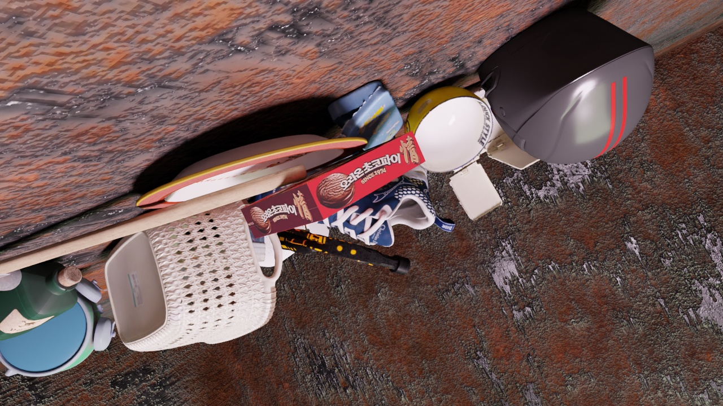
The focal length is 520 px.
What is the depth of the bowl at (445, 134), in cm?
69.7
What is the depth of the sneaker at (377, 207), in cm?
69.1
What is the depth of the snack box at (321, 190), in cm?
55.3
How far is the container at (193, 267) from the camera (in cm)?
67.1
